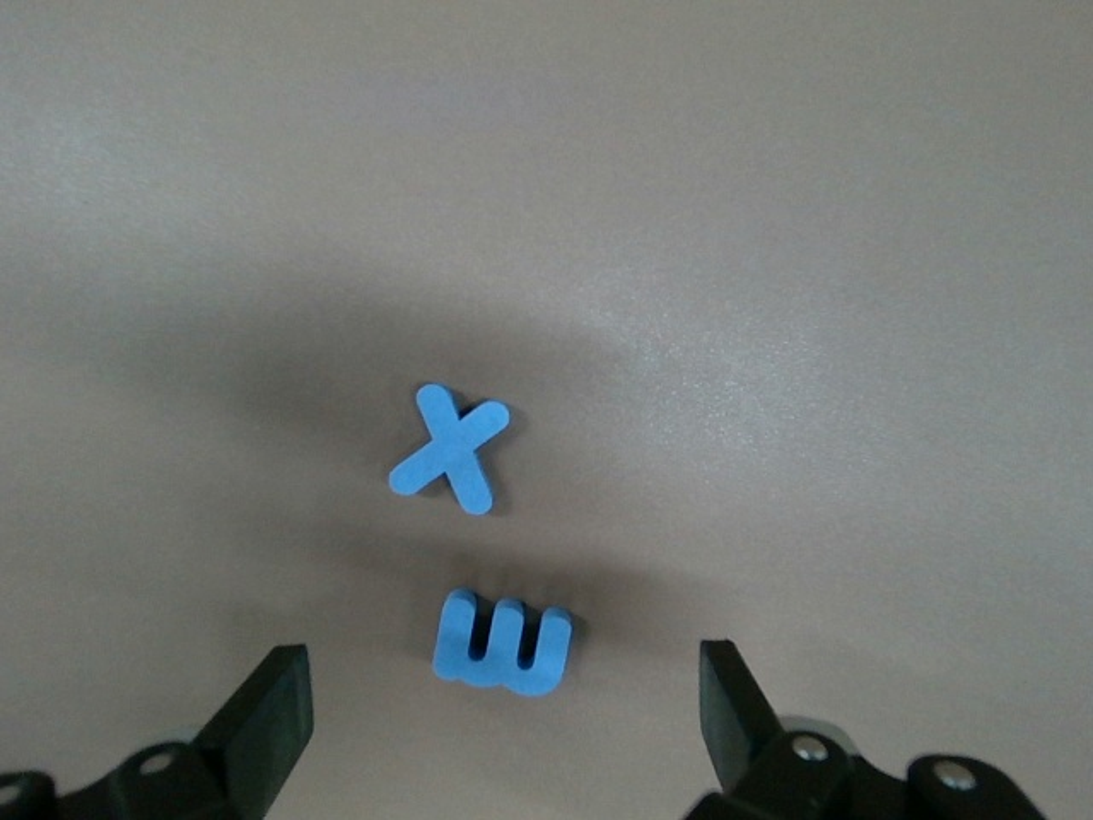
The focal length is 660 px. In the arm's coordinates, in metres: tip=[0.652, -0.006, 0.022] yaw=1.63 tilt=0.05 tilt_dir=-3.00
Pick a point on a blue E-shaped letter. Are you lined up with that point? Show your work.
Blue E-shaped letter: pixel (506, 643)
Where the gripper would land: (511, 619)
Offset right in the image ≈ -0.002 m
Offset up in the image ≈ -0.006 m
Image right, in the arm's axes = (cos(yaw), sin(yaw)) = (cos(1.63), sin(1.63)) = (-0.059, 0.998)
Image up, in the arm's axes = (-sin(yaw), cos(yaw)) = (-0.998, -0.059)
Move = offset right × image right + offset up × image up = -0.002 × (-0.059, 0.998) + (-0.006) × (-0.998, -0.059) = (0.006, -0.002) m
New position = tip + move = (0.652, -0.006) + (0.006, -0.002) = (0.658, -0.008) m
Distance to move = √(0.006² + (-0.002)²) = 0.006 m
Lined up (within 0.02 m)? 0.006 < 0.02, so yes
